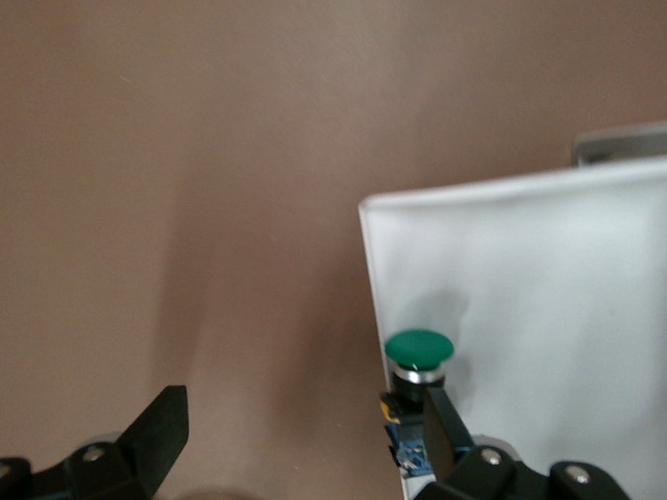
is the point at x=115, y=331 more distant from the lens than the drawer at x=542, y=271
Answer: Yes
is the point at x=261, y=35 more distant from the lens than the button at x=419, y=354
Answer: Yes
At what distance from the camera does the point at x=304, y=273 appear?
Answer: 32.8 cm
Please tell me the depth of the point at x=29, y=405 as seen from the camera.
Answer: 39.5 cm
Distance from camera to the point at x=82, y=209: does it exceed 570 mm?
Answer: No
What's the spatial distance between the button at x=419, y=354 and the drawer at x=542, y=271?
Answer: 9.0 cm
